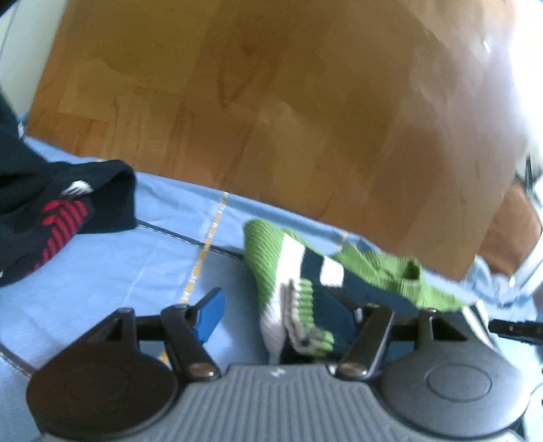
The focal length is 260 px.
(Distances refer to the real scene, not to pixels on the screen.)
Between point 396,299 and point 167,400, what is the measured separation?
23.0 cm

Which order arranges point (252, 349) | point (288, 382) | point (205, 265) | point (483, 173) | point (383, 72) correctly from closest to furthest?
point (288, 382)
point (252, 349)
point (205, 265)
point (383, 72)
point (483, 173)

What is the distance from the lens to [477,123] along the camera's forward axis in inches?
10.70

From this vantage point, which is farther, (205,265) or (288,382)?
(205,265)

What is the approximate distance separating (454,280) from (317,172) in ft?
1.131

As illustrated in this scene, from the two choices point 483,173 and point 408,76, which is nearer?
point 408,76

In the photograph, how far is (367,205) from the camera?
34.0cm

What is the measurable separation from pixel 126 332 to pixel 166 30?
29.9 cm

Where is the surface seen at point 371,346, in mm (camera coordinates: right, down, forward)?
(31, 38, 68)

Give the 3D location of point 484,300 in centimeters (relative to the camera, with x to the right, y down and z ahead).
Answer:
(40.9, 14.6, 35.2)

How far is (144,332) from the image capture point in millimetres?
86

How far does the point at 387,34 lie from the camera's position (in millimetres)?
221

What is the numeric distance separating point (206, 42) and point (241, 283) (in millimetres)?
254

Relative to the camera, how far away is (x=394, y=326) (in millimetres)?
85

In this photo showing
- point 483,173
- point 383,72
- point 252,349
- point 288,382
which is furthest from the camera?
point 483,173

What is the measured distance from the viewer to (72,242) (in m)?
0.160

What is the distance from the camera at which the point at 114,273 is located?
160mm

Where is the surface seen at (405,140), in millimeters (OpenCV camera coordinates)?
(174, -107, 293)

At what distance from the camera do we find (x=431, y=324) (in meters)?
0.076

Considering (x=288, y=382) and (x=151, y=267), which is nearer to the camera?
(x=288, y=382)

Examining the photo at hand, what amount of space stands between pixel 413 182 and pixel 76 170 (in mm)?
394

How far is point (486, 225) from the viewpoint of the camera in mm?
362

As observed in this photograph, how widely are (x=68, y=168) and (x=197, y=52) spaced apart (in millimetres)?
182
